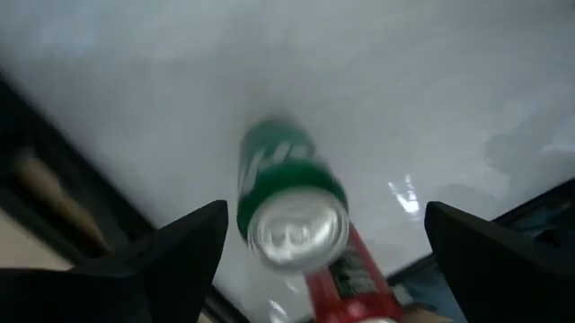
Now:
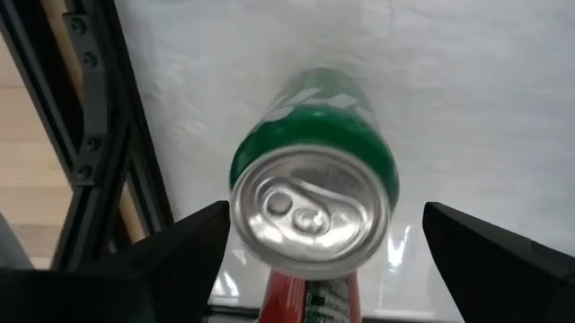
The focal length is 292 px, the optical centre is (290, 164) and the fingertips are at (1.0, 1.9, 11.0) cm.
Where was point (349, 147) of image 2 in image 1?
[299, 181]
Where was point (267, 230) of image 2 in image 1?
[280, 255]
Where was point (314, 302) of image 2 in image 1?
[342, 279]
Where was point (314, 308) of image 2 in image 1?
[344, 282]
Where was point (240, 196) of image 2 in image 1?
[254, 245]
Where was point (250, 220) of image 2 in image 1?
[268, 256]
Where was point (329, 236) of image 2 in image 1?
[315, 236]
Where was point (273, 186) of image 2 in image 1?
[269, 227]
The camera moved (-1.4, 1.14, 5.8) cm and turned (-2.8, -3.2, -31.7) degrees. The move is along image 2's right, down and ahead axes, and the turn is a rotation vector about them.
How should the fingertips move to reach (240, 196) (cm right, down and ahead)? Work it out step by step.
Same point in image 1: (254, 245)
Lens distortion: small
With the camera's turn undone = (254, 245) rotated by (2.8, 3.2, 31.7) degrees = (237, 204)
Disparity in y = 204 − 196 = 8 px, too small to triangulate
Depth ≈ 10.0 cm
Right of the camera = (x − centre x) × depth / focal length = (240 − 290) × 10.0 / 292 = -1.7 cm
Down from the camera = (y − centre y) × depth / focal length = (196 − 164) × 10.0 / 292 = 1.1 cm
Offset = (right, down, depth) − fingertips = (-1.7, 1.1, 10.0) − (1.0, 1.9, 11.0) = (-2.7, -0.8, -1.0) cm
Between the fingers? maybe
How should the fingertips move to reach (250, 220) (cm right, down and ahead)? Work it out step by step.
Same point in image 1: (268, 256)
Lens distortion: small
With the camera's turn undone = (268, 256) rotated by (2.8, 3.2, 31.7) degrees = (243, 220)
Disparity in x = 243 − 250 = -7 px, too small to triangulate
Depth ≈ 10.2 cm
Right of the camera = (x − centre x) × depth / focal length = (250 − 290) × 10.2 / 292 = -1.4 cm
Down from the camera = (y − centre y) × depth / focal length = (220 − 164) × 10.2 / 292 = 2.0 cm
Offset = (right, down, depth) − fingertips = (-1.4, 2.0, 10.2) − (1.0, 1.9, 11.0) = (-2.4, 0.1, -0.8) cm
Between the fingers? maybe
